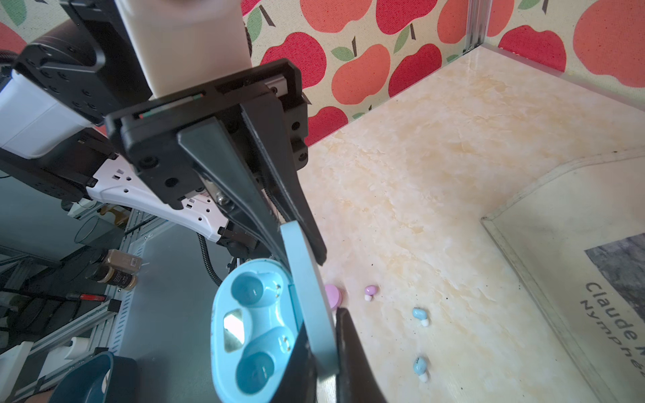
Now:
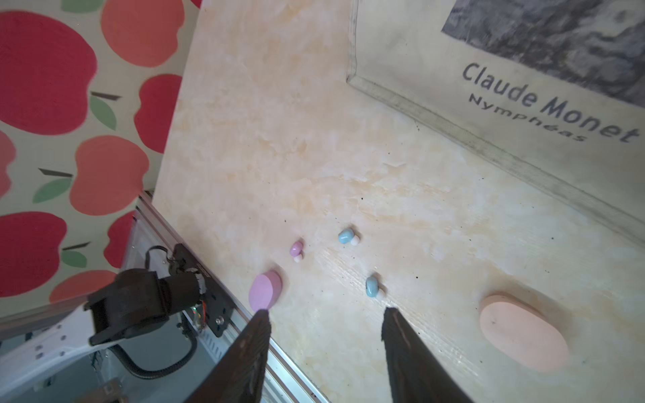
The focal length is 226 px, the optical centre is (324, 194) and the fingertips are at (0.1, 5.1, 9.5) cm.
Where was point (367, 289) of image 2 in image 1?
[416, 365]
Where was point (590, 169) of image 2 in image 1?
out of view
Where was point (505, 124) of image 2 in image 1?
[599, 336]
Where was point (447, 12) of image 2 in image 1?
[594, 245]
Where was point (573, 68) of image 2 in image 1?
out of view
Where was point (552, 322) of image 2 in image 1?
out of view
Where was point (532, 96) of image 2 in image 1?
[633, 334]
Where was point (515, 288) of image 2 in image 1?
out of view
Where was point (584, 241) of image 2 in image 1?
out of view
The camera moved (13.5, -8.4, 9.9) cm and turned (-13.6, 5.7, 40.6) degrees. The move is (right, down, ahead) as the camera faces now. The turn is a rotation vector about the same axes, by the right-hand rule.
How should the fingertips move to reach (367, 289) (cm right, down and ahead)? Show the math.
In image 1: (416, 365)
Lens distortion: small, but non-square pixels can throw off triangulation
Depth by eye ≈ 26.6 cm
Right of the camera ≈ 5.1 cm
Down from the camera ≈ 10.4 cm
Offset = (right, down, depth) - fingertips = (5.1, 10.4, 26.6) - (0.1, 5.1, 9.5) = (5.0, 5.3, 17.1) cm
Is that point where the fingertips would close? no
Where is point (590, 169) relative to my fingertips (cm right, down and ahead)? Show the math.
In image 1: out of view, so can't triangulate
Depth by eye ≈ 18.1 cm
Right of the camera ≈ 21.4 cm
Down from the camera ≈ -1.8 cm
Offset = (right, down, depth) - fingertips = (21.4, -1.8, 18.1) - (0.1, 5.1, 9.5) = (21.3, -6.9, 8.6) cm
Is that point where the fingertips would close? no
